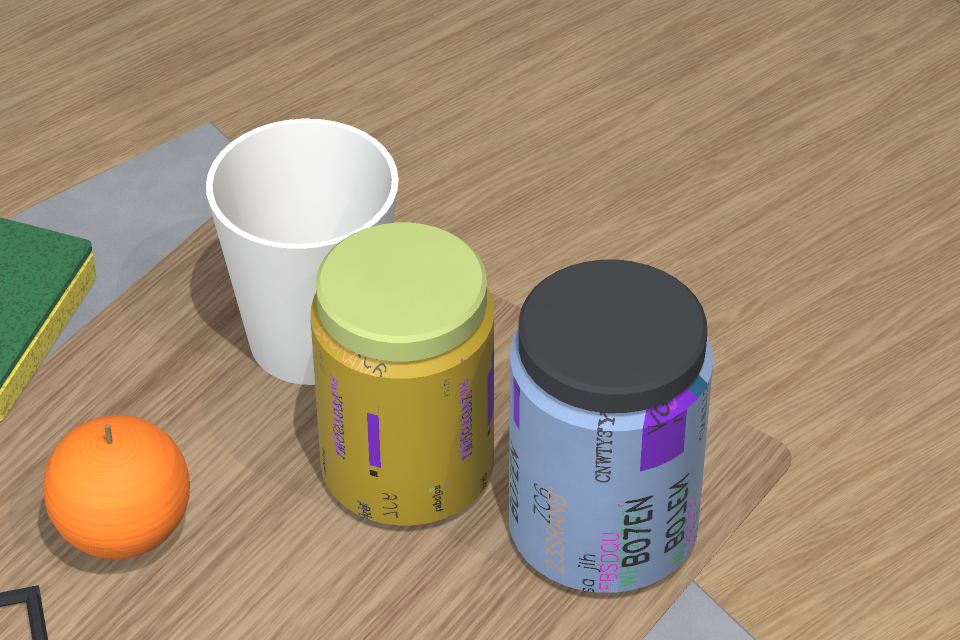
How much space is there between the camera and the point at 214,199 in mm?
1147

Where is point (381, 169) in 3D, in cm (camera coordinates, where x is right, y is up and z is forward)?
(-4.4, 6.8, 117.3)

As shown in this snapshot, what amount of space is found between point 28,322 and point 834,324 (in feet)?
3.382

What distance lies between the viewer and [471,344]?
1.081 meters

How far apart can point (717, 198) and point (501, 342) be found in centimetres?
100.9

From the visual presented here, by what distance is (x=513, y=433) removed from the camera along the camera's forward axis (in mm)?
1084

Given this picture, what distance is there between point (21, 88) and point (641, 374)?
54.43 inches

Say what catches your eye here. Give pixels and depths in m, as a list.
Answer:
- jar (404, 373): 1.071 m

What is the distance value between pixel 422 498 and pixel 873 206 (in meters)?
1.146

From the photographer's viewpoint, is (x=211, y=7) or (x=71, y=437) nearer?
(x=71, y=437)

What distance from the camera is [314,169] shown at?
1198mm

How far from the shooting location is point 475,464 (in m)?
1.132

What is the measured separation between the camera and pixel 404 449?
43.40 inches

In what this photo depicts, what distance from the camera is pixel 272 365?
1.202m

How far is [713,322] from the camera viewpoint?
2105mm

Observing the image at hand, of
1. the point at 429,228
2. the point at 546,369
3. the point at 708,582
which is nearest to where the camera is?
the point at 546,369

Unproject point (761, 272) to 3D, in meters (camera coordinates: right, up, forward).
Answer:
(0.233, 0.039, 2.145)

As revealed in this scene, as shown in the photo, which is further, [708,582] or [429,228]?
[708,582]
